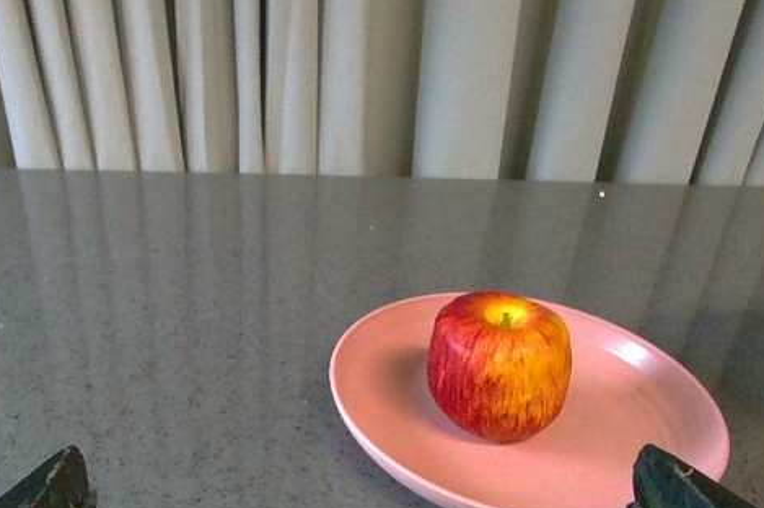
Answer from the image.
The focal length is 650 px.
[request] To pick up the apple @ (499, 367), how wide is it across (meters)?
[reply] approximately 0.068 meters
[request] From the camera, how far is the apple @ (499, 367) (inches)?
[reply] approximately 11.6 inches
